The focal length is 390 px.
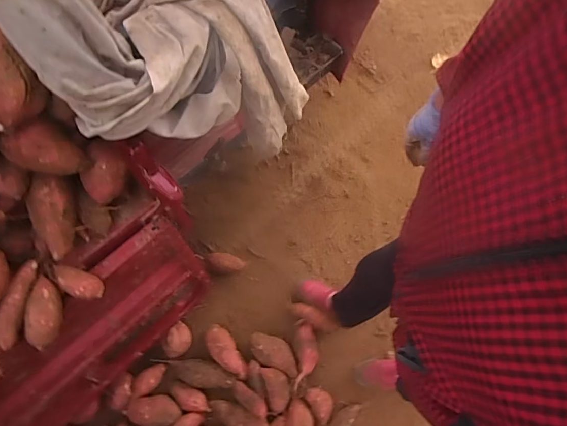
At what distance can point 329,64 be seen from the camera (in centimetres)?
142.8

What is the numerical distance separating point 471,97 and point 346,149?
1.398m

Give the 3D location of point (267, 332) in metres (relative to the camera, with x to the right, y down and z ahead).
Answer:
(-0.053, 0.400, 1.320)

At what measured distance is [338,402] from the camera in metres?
1.214

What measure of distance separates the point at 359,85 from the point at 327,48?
1.314ft

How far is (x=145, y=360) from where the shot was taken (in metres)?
1.252

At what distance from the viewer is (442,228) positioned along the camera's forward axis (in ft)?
0.910

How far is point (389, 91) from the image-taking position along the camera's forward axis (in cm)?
176.3

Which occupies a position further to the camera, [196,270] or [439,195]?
[196,270]

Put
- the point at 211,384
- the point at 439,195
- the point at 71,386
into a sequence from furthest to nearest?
the point at 211,384
the point at 71,386
the point at 439,195

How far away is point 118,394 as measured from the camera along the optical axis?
3.987 ft

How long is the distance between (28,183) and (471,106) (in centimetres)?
78.3

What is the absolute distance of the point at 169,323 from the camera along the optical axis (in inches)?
45.95

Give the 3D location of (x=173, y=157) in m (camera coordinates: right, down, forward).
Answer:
(-0.328, -0.166, 1.179)

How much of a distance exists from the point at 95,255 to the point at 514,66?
0.847m

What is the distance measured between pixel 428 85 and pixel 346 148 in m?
0.493

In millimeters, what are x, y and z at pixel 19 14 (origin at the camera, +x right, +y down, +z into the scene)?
(-336, -251, 500)

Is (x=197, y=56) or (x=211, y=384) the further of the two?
(x=211, y=384)

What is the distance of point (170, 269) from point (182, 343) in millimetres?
375

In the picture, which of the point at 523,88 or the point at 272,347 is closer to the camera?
the point at 523,88

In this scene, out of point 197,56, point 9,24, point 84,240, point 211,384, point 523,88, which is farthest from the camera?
point 211,384

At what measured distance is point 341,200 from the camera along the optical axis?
5.041ft

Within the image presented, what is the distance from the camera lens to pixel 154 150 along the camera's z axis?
113.9 centimetres
